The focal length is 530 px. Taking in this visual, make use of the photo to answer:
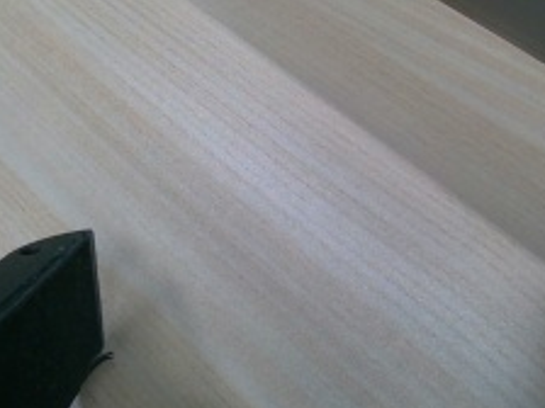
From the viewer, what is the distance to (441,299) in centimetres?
10.0

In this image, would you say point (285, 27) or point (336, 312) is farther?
point (285, 27)

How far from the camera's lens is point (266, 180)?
11.5 cm

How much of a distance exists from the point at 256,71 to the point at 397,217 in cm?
5.0

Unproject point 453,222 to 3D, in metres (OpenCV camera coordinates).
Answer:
(0.038, 0.004, 0.107)

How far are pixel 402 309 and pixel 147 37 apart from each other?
0.300ft

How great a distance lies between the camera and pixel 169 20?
0.138 metres

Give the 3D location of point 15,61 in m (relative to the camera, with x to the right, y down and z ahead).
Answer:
(-0.064, -0.035, 0.135)

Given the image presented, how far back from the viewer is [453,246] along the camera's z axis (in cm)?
10.5

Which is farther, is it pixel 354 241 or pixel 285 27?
pixel 285 27

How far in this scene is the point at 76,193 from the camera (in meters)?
0.116

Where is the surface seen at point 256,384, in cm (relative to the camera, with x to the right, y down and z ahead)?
(-0.3, 3.3, 9.5)

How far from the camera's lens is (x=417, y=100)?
0.400 feet

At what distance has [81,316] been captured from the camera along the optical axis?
0.253ft

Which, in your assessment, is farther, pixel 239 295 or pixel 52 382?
pixel 239 295

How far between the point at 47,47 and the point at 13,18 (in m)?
0.016

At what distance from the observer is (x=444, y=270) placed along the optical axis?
103 millimetres

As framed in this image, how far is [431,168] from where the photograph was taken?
0.113 metres

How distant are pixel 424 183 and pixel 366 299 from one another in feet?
0.096

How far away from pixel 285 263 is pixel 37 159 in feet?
0.201

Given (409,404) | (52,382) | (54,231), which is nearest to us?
(52,382)

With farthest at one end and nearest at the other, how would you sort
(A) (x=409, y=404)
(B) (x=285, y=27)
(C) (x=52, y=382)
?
(B) (x=285, y=27) > (A) (x=409, y=404) > (C) (x=52, y=382)

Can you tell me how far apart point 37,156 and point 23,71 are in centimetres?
2.6
